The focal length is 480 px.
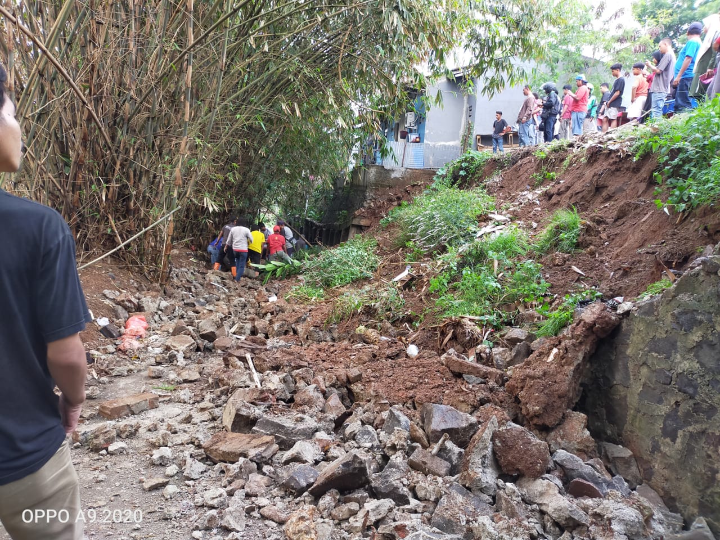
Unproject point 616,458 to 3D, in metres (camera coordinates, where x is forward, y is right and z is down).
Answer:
(2.85, 1.51, 1.10)

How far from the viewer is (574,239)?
4762mm

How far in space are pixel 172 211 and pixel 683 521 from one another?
533 cm

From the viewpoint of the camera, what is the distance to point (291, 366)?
4.01m

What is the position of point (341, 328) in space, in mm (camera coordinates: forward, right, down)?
(5137, -200, 617)

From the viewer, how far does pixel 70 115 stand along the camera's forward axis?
210 inches

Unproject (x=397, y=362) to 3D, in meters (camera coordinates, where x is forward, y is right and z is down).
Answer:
(3.98, 0.31, 0.76)

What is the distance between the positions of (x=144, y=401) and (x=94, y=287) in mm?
2692

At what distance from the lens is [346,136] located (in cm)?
1022

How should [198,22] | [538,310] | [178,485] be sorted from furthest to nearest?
[198,22], [538,310], [178,485]

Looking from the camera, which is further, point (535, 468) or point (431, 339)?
point (431, 339)

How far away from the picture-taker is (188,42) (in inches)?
211

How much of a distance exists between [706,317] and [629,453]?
890mm

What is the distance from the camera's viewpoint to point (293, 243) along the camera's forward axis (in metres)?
11.8

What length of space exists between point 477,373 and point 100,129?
4549 mm

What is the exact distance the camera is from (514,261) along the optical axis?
4.98 meters

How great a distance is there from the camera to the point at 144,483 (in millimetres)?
2594

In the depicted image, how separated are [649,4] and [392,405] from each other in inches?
988

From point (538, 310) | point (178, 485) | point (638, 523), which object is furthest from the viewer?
point (538, 310)

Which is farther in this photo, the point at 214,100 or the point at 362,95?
the point at 362,95

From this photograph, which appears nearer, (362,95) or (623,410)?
(623,410)

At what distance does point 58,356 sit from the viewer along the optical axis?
1.24 meters

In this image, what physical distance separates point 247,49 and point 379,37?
1871 mm
